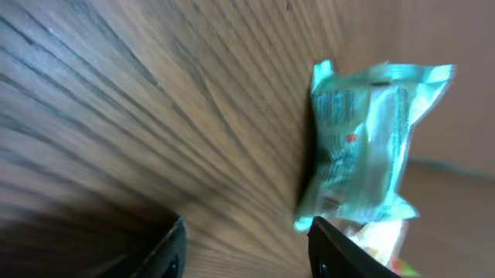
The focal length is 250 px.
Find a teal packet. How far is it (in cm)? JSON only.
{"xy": [363, 139], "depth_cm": 15.4}
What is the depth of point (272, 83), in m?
0.138
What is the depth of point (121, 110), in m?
0.072
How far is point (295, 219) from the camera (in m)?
0.209
